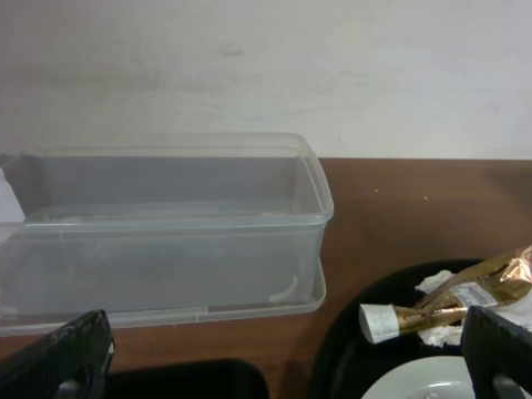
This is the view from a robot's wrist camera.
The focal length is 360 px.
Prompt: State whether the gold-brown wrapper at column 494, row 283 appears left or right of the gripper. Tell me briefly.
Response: Confirmed: right.

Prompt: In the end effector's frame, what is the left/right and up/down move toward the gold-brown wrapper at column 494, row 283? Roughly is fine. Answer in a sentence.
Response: The gripper should go 17cm to the right and 12cm down.

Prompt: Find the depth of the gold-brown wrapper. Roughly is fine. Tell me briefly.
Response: Estimated at 30cm.

